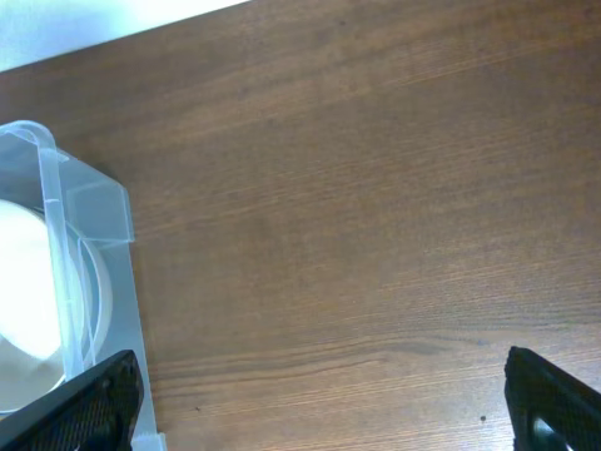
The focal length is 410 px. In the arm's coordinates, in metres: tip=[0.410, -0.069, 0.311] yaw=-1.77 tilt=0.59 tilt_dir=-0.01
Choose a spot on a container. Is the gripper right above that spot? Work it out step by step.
Container: at (5, 163)
Spot straight below the gripper: (355, 307)
Offset right in the picture ≈ -0.318 m
Offset up in the picture ≈ 0.132 m
Picture right, in the arm's axes = (cos(yaw), sin(yaw)) = (cos(-1.77), sin(-1.77)) = (-0.198, -0.980)
Picture up, in the arm's axes = (-sin(yaw), cos(yaw)) = (0.980, -0.198)
Move = offset right × picture right + offset up × picture up = -0.318 × (-0.198, -0.980) + 0.132 × (0.980, -0.198) = (0.192, 0.286) m
New position = tip + move = (0.410, -0.069) + (0.192, 0.286) = (0.602, 0.217) m
Length of the move = √(0.192² + 0.286²) = 0.344 m
Lined up (within 0.02 m)? 0.344 ≥ 0.02, so no
